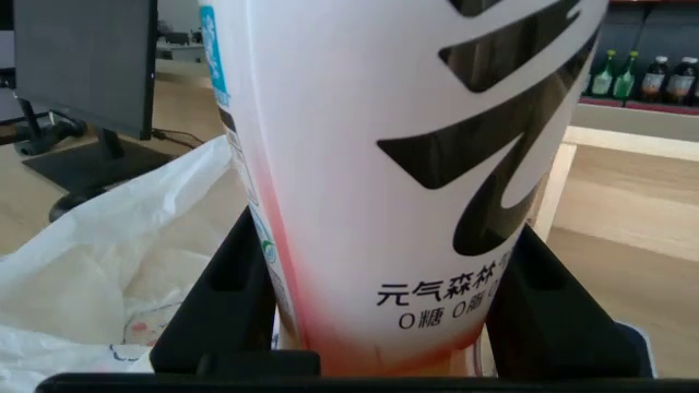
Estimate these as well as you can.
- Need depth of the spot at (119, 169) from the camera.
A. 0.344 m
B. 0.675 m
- B
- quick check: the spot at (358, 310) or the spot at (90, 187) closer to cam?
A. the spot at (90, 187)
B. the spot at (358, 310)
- B
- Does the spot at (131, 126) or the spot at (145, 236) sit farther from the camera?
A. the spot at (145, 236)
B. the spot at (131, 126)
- B
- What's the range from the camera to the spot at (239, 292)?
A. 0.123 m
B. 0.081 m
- B
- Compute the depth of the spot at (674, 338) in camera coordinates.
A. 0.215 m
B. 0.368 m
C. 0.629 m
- B
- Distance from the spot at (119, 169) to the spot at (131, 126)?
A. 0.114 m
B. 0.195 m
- B
